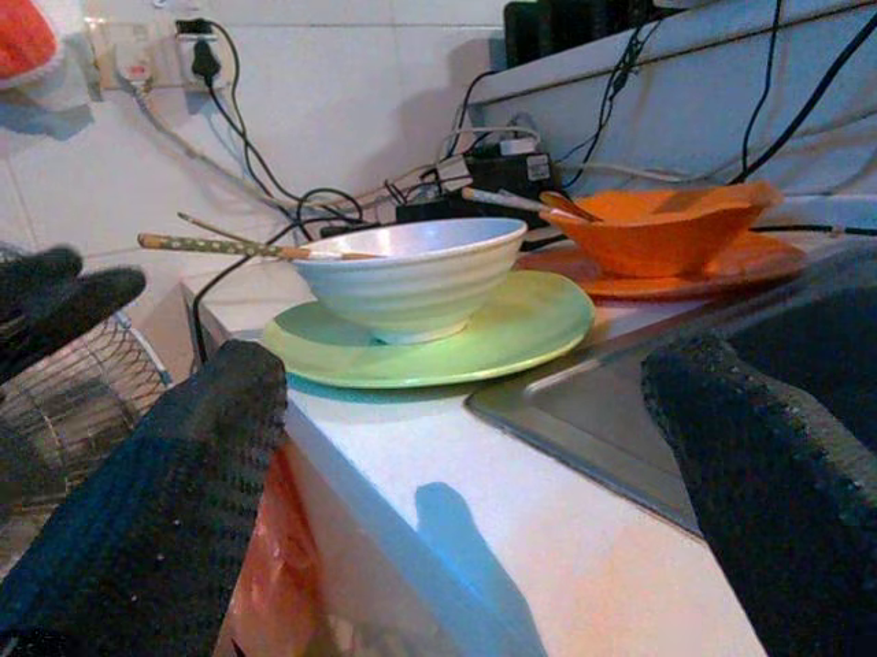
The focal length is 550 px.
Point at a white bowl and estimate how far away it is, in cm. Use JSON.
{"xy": [413, 294], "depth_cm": 31.6}
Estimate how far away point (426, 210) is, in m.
0.649
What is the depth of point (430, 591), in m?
0.192
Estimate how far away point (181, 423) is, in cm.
6.7
